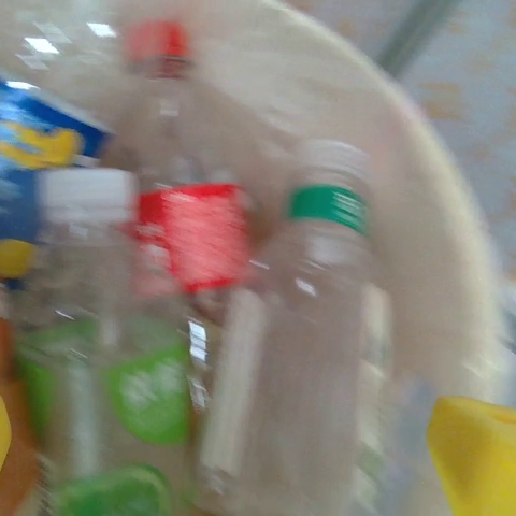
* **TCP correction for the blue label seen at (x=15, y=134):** 2.9 inches to the left and 1.8 inches up
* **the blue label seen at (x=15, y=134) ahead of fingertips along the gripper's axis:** 3.4 inches
